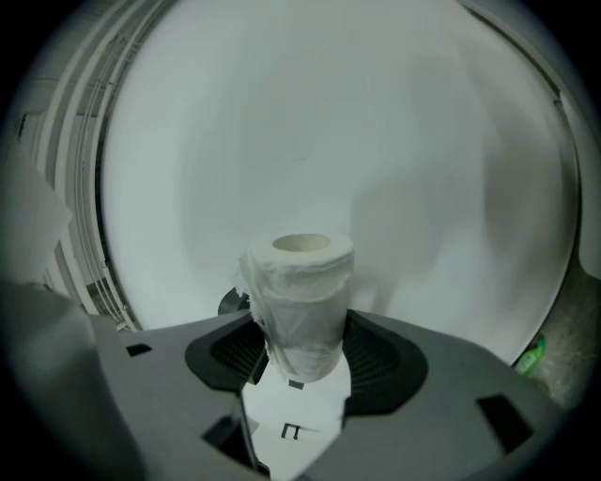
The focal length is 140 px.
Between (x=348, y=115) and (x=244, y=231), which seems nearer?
(x=348, y=115)

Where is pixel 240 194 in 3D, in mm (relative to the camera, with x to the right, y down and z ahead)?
(-102, -74, 210)

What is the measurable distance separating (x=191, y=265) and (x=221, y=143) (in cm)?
27.0

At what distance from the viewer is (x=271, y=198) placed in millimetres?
202

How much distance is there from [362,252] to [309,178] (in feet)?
0.416

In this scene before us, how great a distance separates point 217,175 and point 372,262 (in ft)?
0.954

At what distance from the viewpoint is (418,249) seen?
6.89 inches

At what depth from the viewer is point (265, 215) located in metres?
0.210

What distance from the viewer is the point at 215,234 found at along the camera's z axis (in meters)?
0.239

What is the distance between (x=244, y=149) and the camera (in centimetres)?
19.4

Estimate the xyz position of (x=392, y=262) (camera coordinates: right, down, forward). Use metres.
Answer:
(0.128, 0.032, 0.187)

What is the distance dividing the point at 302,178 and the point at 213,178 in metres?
0.163

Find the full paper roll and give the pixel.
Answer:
(301,295)

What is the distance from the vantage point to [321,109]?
0.160 m

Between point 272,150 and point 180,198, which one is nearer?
point 272,150

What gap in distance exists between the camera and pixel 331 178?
0.598ft

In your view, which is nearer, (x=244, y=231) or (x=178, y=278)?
(x=244, y=231)

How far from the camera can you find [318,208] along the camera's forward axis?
0.194 meters
